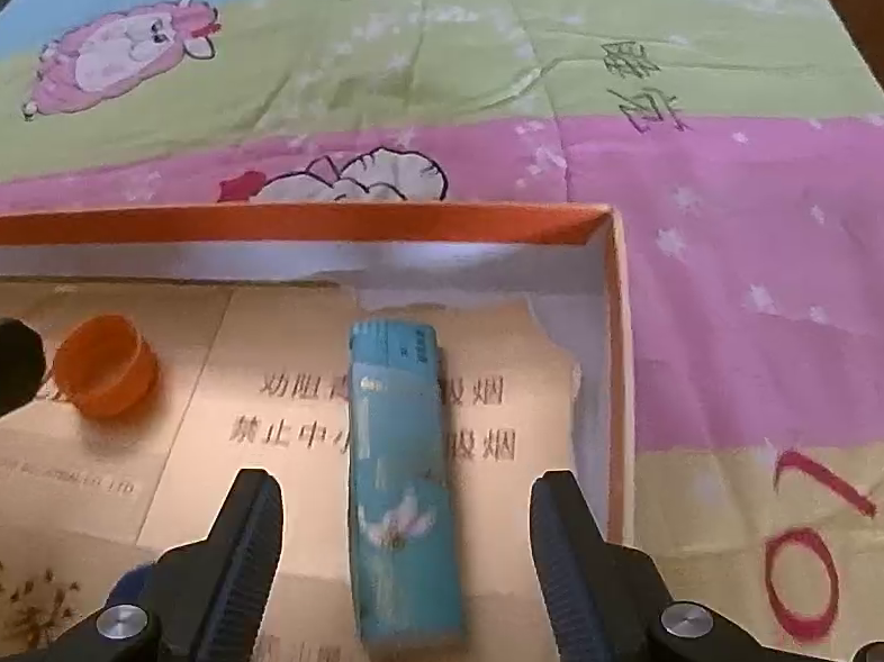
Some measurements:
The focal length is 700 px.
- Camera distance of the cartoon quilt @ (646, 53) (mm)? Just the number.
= 255
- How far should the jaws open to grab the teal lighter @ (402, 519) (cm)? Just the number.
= 2
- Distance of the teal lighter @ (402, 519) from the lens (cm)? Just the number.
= 14
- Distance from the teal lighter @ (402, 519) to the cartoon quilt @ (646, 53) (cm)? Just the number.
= 21
